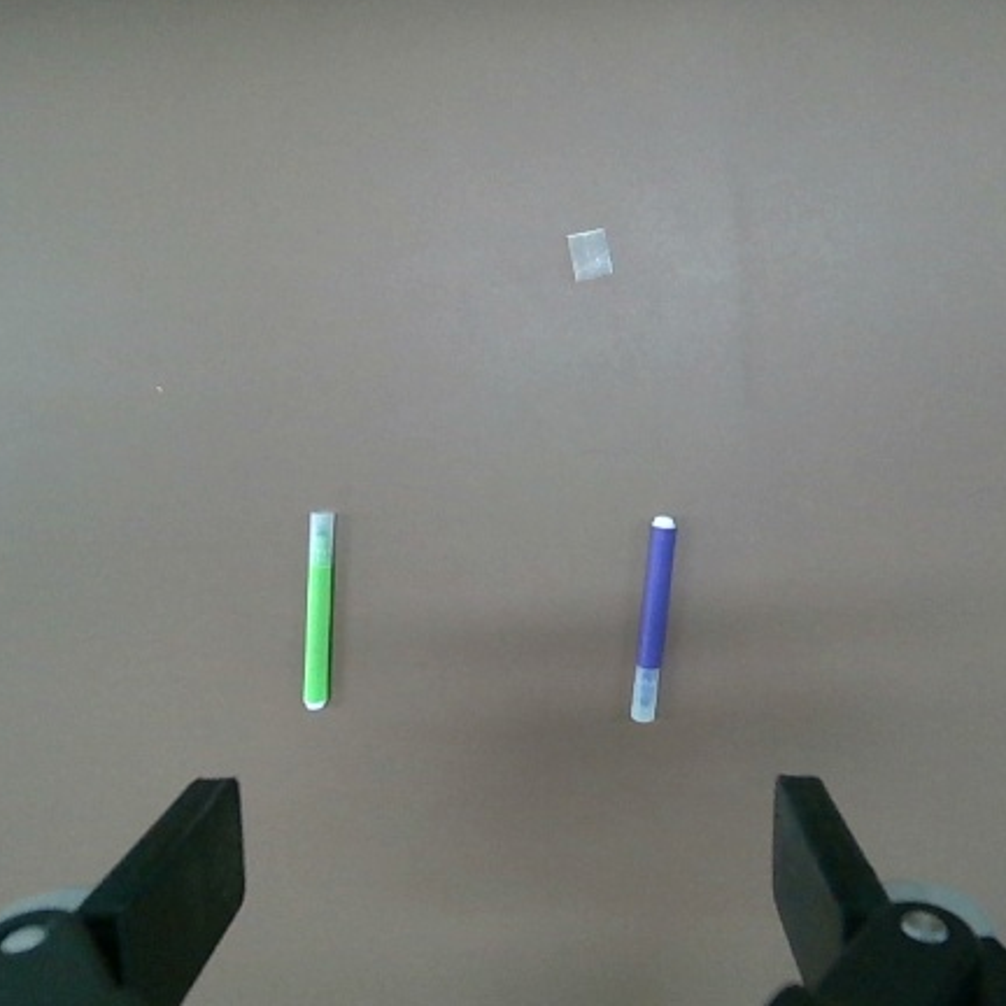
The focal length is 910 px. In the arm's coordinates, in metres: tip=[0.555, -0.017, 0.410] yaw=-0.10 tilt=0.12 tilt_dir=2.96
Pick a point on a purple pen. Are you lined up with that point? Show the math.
Purple pen: at (664, 529)
Where the gripper would land: (628, 502)
Offset right in the picture ≈ 0.024 m
Offset up in the picture ≈ -0.016 m
Picture right, in the arm's axes = (cos(yaw), sin(yaw)) = (cos(-0.10), sin(-0.10)) = (0.995, -0.100)
Picture up, in the arm's axes = (-sin(yaw), cos(yaw)) = (0.100, 0.995)
Move = offset right × picture right + offset up × picture up = 0.024 × (0.995, -0.100) + (-0.016) × (0.100, 0.995) = (0.022, -0.018) m
New position = tip + move = (0.555, -0.017) + (0.022, -0.018) = (0.577, -0.035) m
Distance to move = √(0.022² + (-0.018)²) = 0.028 m
Lined up (within 0.02 m)? 0.028 ≥ 0.02, so no
